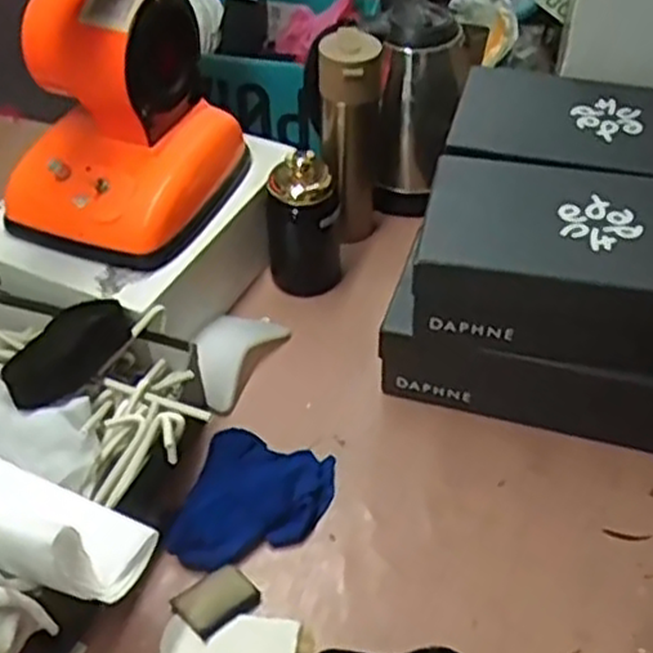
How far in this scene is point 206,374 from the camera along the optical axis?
0.786m

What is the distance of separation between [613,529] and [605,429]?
103 millimetres

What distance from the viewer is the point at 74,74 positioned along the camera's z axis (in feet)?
2.475

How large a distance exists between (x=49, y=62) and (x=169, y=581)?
1.562 ft

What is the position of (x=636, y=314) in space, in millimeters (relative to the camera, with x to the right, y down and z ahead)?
(251, -9, 651)

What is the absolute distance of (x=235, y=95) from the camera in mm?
1014

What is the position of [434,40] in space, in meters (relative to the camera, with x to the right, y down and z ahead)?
(0.114, -0.300, 0.852)

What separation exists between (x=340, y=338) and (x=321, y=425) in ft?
0.396

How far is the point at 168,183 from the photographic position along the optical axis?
2.562 feet

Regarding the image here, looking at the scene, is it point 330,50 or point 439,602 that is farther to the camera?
point 330,50

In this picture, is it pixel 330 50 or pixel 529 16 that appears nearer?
pixel 330 50

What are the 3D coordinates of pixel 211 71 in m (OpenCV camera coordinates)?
(-0.140, -0.313, 1.004)

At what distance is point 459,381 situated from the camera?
759mm

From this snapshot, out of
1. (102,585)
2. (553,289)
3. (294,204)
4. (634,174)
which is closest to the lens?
(102,585)

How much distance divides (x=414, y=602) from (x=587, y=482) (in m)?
0.196

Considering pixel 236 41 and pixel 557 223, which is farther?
pixel 236 41

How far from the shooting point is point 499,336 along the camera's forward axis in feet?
2.293

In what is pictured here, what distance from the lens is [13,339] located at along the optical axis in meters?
0.767

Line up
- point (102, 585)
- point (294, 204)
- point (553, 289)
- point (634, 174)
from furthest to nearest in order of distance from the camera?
point (294, 204), point (634, 174), point (553, 289), point (102, 585)

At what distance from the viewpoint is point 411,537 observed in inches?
27.35

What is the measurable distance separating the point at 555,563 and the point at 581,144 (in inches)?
15.10

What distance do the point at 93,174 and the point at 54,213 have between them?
2.02 inches

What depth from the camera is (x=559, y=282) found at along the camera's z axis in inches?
25.01
